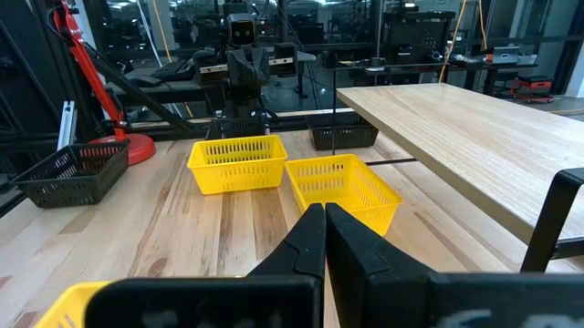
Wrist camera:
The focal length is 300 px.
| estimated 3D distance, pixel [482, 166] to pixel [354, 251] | 19 centimeters |
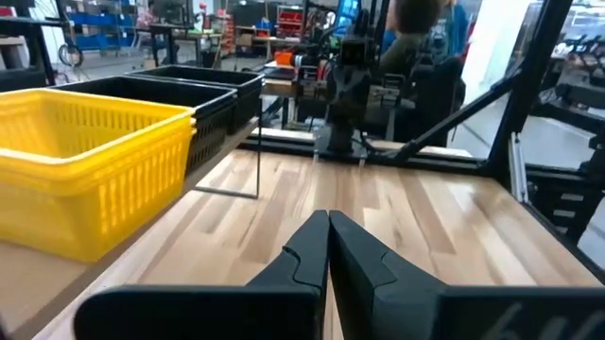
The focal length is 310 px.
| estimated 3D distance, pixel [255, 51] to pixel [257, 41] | 15 centimeters |
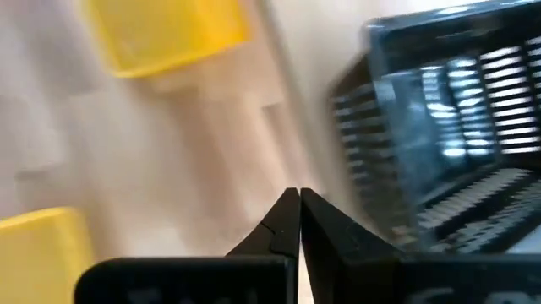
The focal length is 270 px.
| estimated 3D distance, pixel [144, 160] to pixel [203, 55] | 11 centimeters |
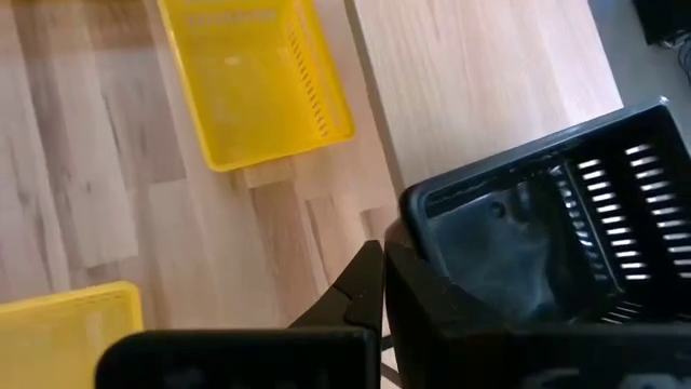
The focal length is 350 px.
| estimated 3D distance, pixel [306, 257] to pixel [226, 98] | 15 centimeters |
